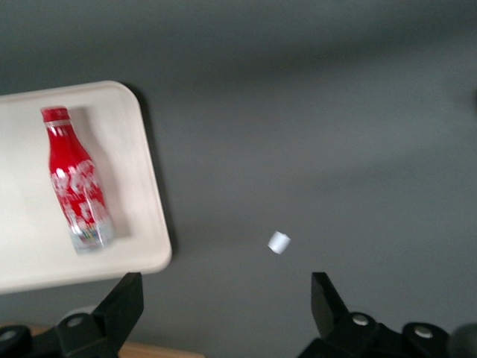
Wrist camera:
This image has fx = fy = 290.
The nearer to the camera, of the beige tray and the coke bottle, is the coke bottle.
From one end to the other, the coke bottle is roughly 18.7 centimetres.
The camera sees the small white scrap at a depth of 42.9 centimetres.
